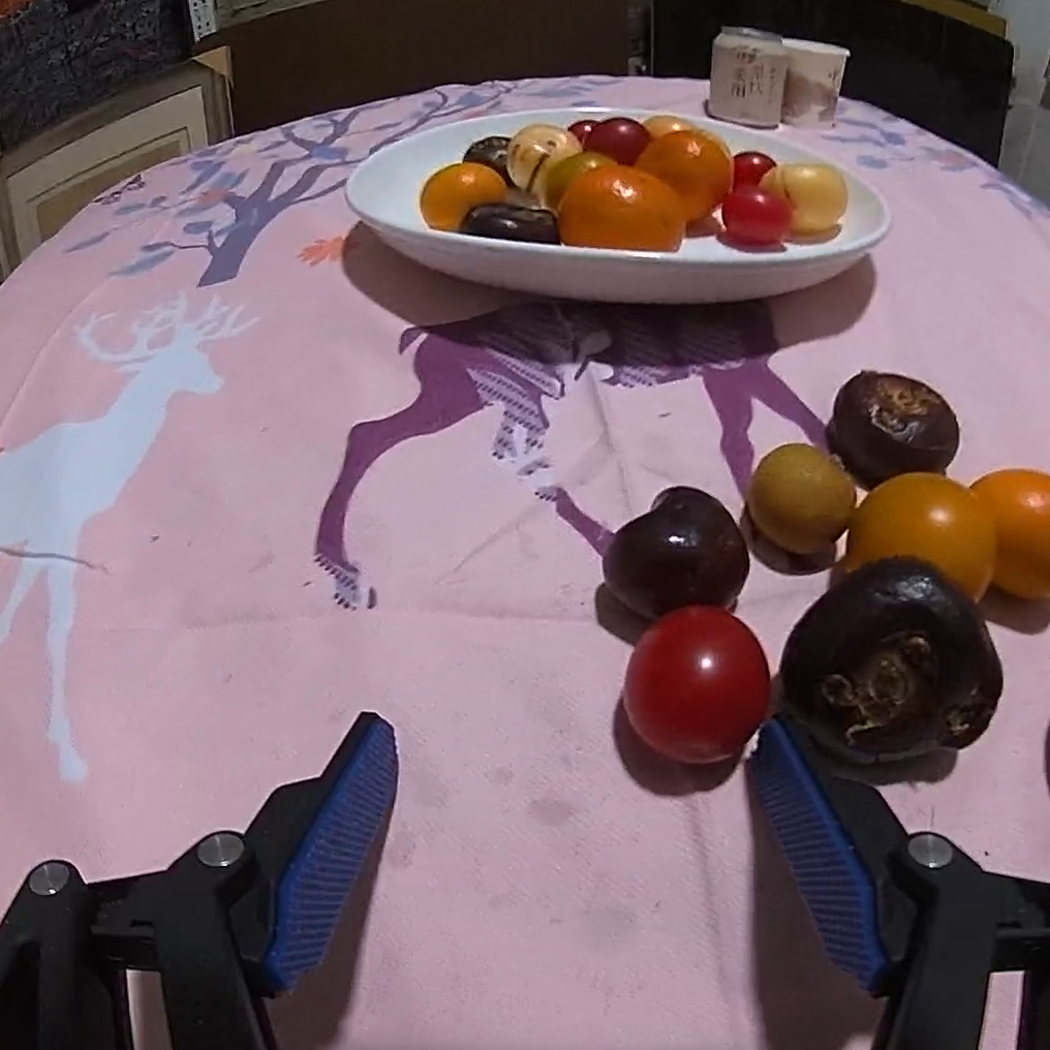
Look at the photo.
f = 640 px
Operator: Two claims: the dark brown fruit at (x=891, y=669) is to the left of the red tomato at (x=696, y=683), or the dark brown fruit at (x=891, y=669) is to the right of the red tomato at (x=696, y=683), from the camera's view. Which direction appears in the false claim: right or left?
[1] left [2] right
Robot: 1
Operator: Would the dark brown fruit at (x=891, y=669) have to move leftward in the image to sit directly above or below the red tomato at (x=696, y=683)?
[1] no [2] yes
Robot: 2
